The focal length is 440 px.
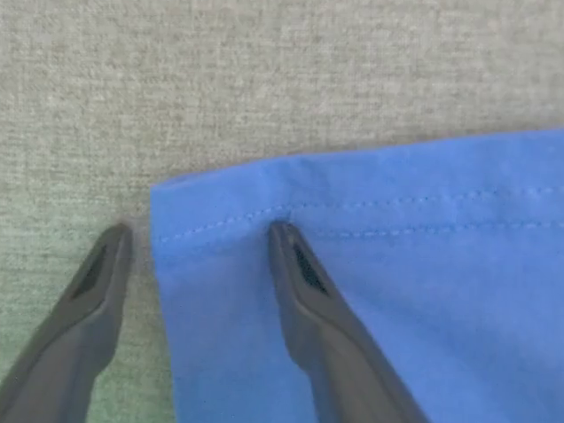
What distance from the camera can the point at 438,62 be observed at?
130 mm

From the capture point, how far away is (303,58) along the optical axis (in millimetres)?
122

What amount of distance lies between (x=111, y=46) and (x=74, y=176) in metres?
0.037

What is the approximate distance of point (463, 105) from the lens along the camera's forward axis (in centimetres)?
13.4

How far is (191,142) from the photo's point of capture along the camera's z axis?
116 millimetres

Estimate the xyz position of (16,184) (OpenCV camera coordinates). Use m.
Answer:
(-0.070, -0.008, 0.105)

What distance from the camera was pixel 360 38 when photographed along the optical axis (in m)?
0.125

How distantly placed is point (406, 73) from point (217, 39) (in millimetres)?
53

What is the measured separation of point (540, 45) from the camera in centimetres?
13.4

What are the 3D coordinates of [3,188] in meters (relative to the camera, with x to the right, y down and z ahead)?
(-0.073, -0.006, 0.104)

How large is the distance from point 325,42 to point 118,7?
57 mm

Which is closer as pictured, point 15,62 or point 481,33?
point 15,62

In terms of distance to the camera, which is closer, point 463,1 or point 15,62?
point 15,62

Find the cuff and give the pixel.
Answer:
(398, 187)

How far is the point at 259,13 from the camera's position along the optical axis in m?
0.119

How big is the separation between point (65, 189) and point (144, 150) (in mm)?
24

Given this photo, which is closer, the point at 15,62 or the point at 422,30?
the point at 15,62

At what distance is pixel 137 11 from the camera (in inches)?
4.43
